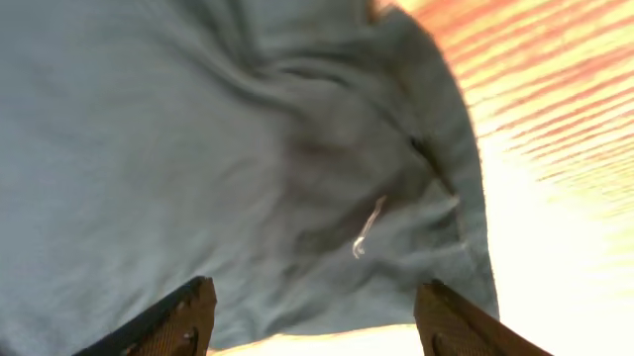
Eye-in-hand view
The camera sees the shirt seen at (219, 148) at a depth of 0.154 metres.
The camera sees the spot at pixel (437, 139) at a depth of 0.132 metres.
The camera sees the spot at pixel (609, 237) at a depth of 0.142 metres.
